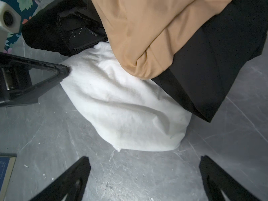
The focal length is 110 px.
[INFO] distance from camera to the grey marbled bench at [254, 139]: 15.1cm.
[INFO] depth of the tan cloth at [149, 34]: 12.9cm.
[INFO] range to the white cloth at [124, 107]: 17.8cm.
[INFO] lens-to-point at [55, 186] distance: 7.0cm.
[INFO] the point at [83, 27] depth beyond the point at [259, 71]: 7.6cm.
